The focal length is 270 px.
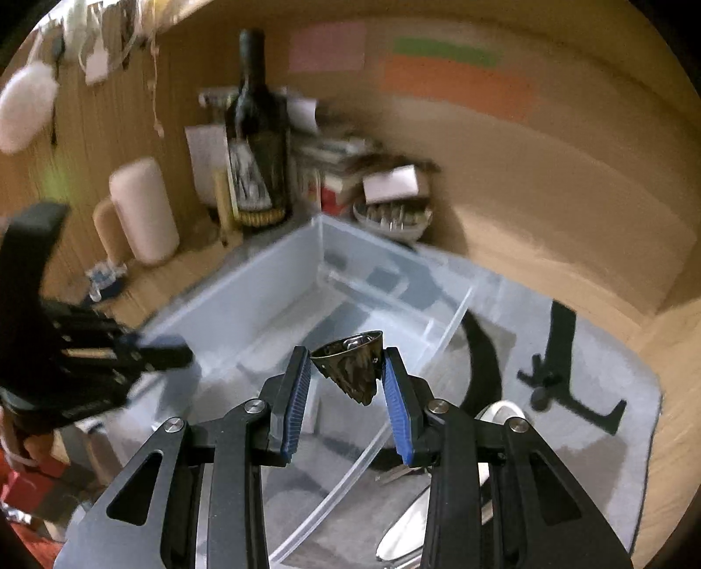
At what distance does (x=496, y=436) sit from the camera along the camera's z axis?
0.209 ft

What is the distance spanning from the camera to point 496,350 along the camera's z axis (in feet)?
0.78

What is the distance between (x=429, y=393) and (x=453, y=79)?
14.06 inches

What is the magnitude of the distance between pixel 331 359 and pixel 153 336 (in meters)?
0.14

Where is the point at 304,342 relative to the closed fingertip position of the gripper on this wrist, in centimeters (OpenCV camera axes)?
(-3.7, 1.1, 11.4)

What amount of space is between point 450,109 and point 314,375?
351 mm

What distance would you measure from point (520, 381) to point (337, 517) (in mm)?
202

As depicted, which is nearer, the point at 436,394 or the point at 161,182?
the point at 436,394

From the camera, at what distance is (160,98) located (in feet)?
0.84

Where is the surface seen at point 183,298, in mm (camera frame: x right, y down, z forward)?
(-189, 9, 280)

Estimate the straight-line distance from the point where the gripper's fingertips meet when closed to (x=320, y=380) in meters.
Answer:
0.10

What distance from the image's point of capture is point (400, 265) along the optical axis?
0.23 metres

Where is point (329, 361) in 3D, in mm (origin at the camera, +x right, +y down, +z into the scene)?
(-6, 31, 114)

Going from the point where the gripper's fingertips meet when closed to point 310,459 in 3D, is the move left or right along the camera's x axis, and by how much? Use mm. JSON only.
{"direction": "left", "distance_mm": 25}

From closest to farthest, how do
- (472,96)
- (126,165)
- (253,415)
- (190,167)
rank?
1. (253,415)
2. (472,96)
3. (126,165)
4. (190,167)

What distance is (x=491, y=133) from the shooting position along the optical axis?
0.858 feet

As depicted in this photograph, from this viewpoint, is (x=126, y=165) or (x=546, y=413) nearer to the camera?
(x=546, y=413)

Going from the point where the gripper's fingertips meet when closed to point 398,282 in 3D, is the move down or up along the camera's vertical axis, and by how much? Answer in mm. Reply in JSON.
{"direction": "up", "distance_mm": 44}

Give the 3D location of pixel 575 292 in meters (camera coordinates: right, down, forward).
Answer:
(0.345, 0.002, 0.292)

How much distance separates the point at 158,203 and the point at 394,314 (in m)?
0.34

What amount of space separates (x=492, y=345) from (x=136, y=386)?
0.35 meters

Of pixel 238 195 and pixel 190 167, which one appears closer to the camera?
pixel 238 195

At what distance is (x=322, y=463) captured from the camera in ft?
0.55

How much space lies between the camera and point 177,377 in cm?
20.3

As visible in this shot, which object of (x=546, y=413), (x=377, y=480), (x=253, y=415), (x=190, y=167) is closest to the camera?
(x=253, y=415)

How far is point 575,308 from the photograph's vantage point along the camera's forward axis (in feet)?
0.99

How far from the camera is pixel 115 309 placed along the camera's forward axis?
0.27m
